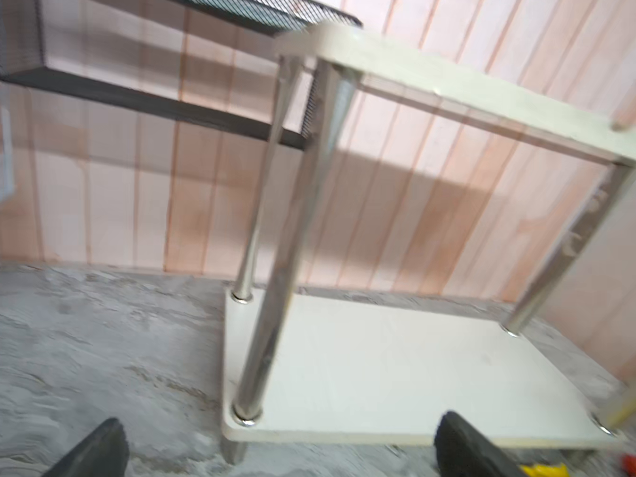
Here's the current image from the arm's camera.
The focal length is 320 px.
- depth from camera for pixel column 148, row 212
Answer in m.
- 0.478 m
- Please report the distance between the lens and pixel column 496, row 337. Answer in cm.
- 51.2 cm
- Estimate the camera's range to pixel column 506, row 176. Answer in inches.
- 26.2 in
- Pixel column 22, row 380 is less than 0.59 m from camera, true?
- Yes
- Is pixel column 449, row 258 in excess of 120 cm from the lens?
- No
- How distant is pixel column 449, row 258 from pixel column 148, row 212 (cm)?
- 60.3 cm
